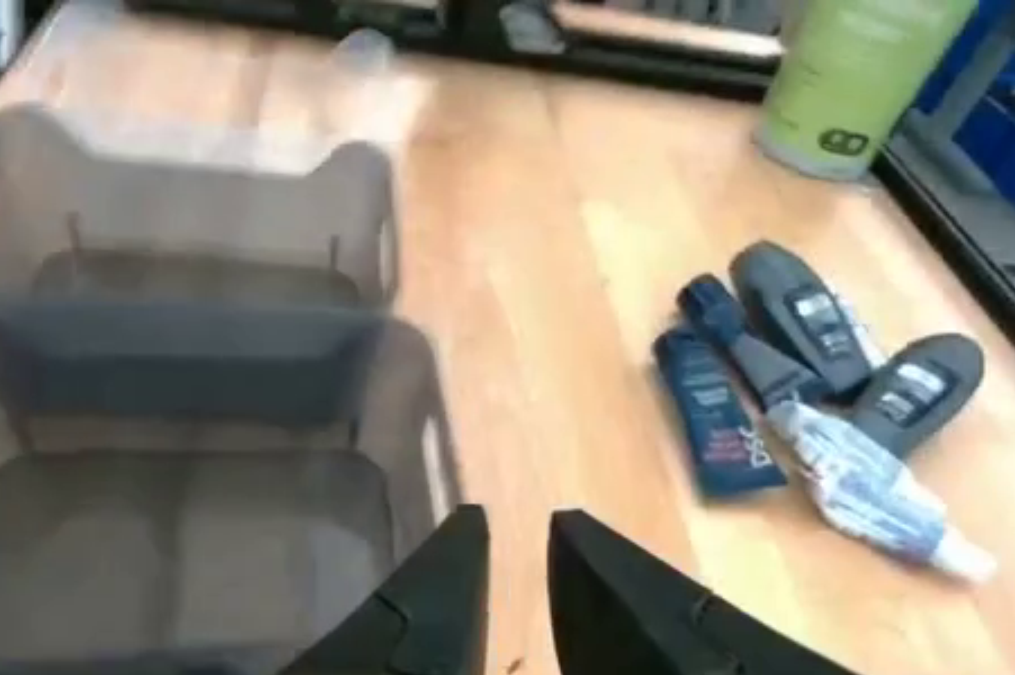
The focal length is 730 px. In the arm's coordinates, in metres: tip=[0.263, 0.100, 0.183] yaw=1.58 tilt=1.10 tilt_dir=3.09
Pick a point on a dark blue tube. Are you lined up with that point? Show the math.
Dark blue tube: at (710, 406)
Spot straight below the gripper: below the image
Error right in the image ≈ 0.155 m
Error up in the image ≈ 0.207 m
Image right, in the arm's axes = (cos(yaw), sin(yaw)) = (cos(1.58), sin(1.58)) = (-0.009, 1.000)
Image up, in the arm's axes = (-sin(yaw), cos(yaw)) = (-1.000, -0.009)
Move = error right * image right + error up * image up = 0.155 * (-0.009, 1.000) + 0.207 * (-1.000, -0.009) = (-0.208, 0.153) m
Goal = tip + move = (0.263, 0.100) + (-0.208, 0.153) = (0.055, 0.253) m
Distance to move = sqrt((-0.208)^2 + 0.153^2) = 0.258 m
Lined up (within 0.02 m)? 0.258 >= 0.02, so no
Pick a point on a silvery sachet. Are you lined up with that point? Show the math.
Silvery sachet: at (872, 493)
Spot straight below the gripper: below the image
Error right in the image ≈ 0.231 m
Error up in the image ≈ 0.158 m
Image right, in the arm's axes = (cos(yaw), sin(yaw)) = (cos(1.58), sin(1.58)) = (-0.009, 1.000)
Image up, in the arm's axes = (-sin(yaw), cos(yaw)) = (-1.000, -0.009)
Move = error right * image right + error up * image up = 0.231 * (-0.009, 1.000) + 0.158 * (-1.000, -0.009) = (-0.160, 0.230) m
Goal = tip + move = (0.263, 0.100) + (-0.160, 0.230) = (0.103, 0.330) m
Distance to move = sqrt((-0.160)^2 + 0.230^2) = 0.280 m
Lined up (within 0.02 m)? 0.280 >= 0.02, so no
